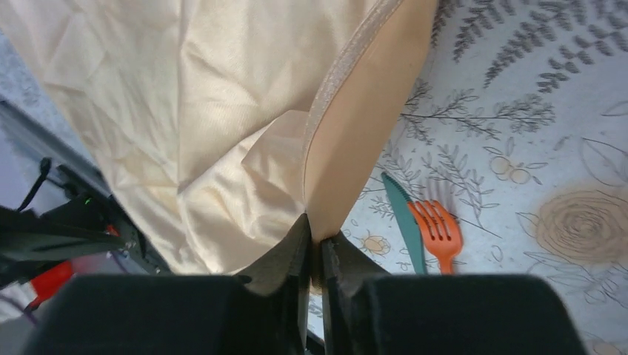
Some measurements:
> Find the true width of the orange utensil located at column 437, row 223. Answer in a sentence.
For the orange utensil located at column 437, row 223, the width is 22 mm.
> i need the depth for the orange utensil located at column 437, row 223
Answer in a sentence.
The range from the camera to the orange utensil located at column 437, row 223 is 191 mm.
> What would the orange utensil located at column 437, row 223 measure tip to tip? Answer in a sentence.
The maximum extent of the orange utensil located at column 437, row 223 is roughly 42 mm.
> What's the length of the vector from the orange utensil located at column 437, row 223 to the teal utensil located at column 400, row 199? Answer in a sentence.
The straight-line distance between the orange utensil located at column 437, row 223 and the teal utensil located at column 400, row 199 is 26 mm.
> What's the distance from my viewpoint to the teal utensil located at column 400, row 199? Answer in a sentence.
In this image, the depth of the teal utensil located at column 400, row 199 is roughly 197 mm.
